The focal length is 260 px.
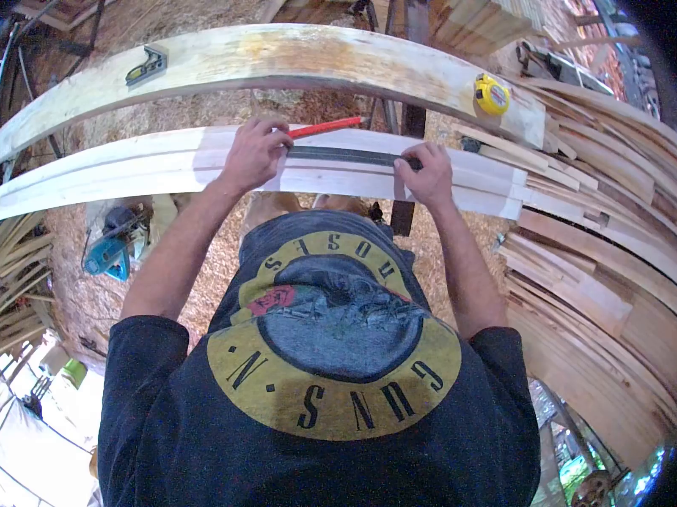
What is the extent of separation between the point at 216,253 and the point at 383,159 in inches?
45.74

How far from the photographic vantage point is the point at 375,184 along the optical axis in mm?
507

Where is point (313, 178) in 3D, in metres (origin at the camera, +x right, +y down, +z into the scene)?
(-0.046, -0.145, 0.491)

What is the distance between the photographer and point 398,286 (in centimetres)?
27.3

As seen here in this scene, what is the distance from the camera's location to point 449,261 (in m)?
0.429

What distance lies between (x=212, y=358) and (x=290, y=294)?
0.097 m

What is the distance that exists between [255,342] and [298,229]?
17.5 cm

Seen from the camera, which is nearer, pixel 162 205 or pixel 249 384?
pixel 249 384

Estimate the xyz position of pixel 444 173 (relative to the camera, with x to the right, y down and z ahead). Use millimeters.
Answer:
(194, -145, 430)

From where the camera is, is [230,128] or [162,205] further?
[162,205]

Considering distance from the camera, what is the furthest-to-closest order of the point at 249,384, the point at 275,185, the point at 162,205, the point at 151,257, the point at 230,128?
the point at 162,205, the point at 275,185, the point at 230,128, the point at 151,257, the point at 249,384

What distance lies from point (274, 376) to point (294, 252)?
14.6 centimetres

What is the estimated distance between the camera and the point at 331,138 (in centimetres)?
45.8

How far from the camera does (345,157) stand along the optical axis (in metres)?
0.475

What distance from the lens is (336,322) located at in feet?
0.740

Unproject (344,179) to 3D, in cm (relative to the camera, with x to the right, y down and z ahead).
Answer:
(1.4, -14.5, 50.0)

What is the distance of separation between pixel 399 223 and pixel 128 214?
800mm

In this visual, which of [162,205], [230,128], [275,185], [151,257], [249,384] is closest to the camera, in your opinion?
[249,384]

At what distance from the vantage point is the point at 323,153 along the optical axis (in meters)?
0.462

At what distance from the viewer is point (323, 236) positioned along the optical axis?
296mm

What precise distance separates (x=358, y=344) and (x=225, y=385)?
0.110 meters

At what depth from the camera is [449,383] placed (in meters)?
0.176

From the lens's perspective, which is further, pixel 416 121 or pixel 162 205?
pixel 162 205
